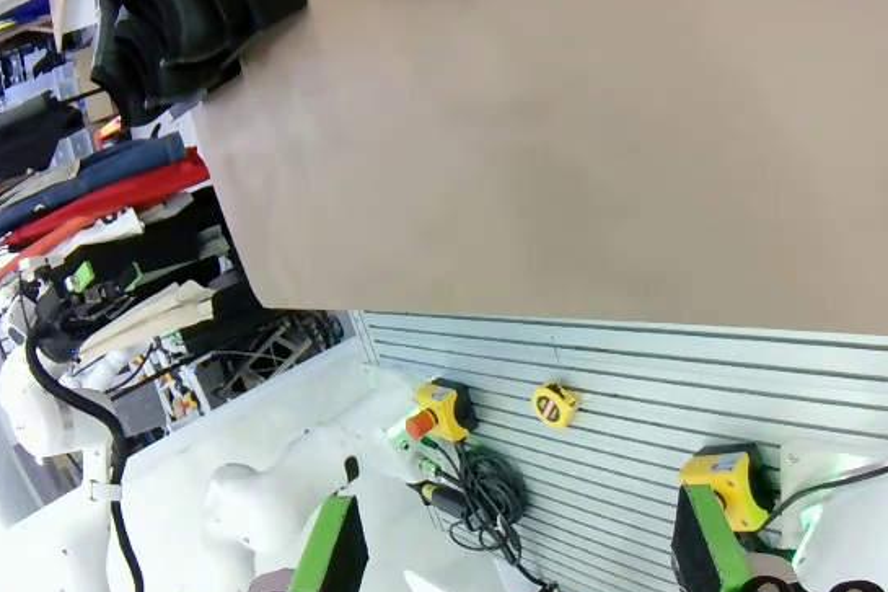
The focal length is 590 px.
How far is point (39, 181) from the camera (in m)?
1.333
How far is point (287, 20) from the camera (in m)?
0.593
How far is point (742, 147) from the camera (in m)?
0.324
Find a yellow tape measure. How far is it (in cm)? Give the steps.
Position in the image: (554, 403)
Edges: (533, 394), (573, 414)
Span in the image = sqrt((573 - 533)^2 + (414 - 394)^2) = 45 px
Actual span ≈ 6.0 cm
Depth = focal length * actual span / span in the image = 590 * 6.0 / 45 = 78.7 cm
